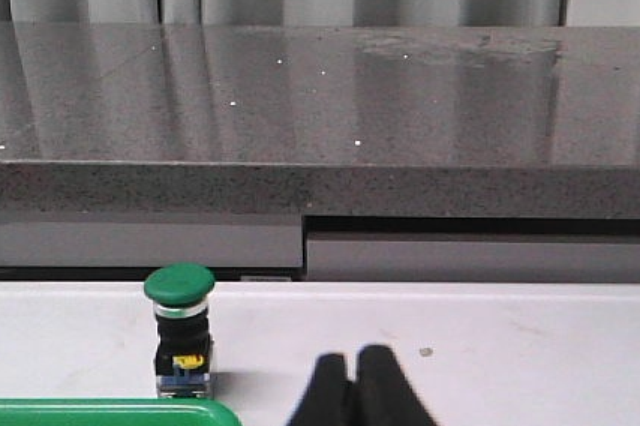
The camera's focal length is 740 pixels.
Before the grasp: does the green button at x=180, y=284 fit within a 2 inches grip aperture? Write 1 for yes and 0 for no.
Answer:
1
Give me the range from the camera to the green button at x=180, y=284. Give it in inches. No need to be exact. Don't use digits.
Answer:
Sixteen inches.
